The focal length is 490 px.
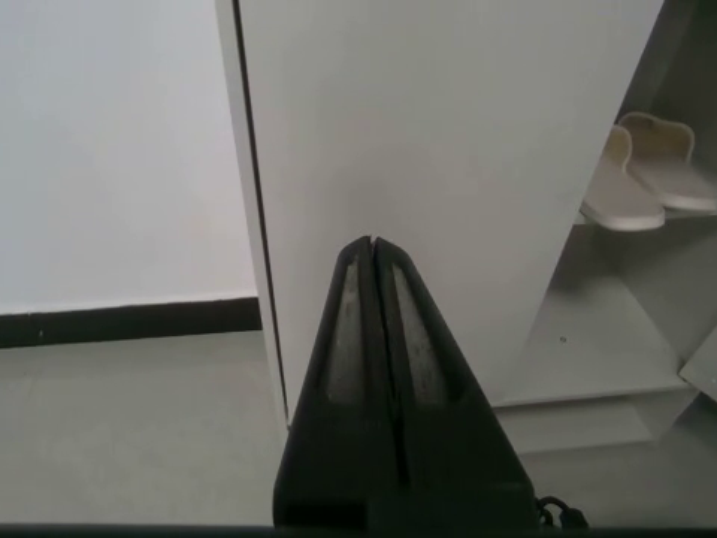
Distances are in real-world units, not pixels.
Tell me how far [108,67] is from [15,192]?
242 mm

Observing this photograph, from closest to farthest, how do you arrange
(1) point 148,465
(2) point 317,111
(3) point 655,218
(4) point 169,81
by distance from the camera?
(2) point 317,111, (3) point 655,218, (4) point 169,81, (1) point 148,465

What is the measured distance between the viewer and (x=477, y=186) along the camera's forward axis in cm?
39.6

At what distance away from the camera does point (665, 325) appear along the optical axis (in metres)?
0.712

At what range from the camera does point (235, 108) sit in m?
0.308

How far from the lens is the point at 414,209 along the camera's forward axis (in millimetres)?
401

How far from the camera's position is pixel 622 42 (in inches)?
13.20

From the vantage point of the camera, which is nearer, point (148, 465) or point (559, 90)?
point (559, 90)

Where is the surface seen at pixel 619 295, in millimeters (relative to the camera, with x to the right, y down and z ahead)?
(402, 41, 775)

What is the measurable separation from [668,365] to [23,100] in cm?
91.6

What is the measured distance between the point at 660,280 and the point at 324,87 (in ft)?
2.030

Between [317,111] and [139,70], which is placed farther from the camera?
[139,70]

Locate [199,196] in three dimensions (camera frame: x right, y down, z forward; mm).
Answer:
(-236, -106, 707)

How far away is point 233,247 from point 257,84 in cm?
49.4

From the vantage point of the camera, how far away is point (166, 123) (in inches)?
24.84

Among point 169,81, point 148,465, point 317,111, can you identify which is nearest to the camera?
point 317,111

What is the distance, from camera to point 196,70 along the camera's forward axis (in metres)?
0.593

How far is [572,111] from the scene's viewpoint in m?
0.364

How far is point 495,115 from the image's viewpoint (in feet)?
1.173

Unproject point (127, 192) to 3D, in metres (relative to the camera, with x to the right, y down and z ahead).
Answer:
(-0.335, -0.111, 0.687)

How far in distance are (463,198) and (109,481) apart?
64.9 centimetres

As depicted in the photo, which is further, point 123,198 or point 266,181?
point 123,198

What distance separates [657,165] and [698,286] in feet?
0.602
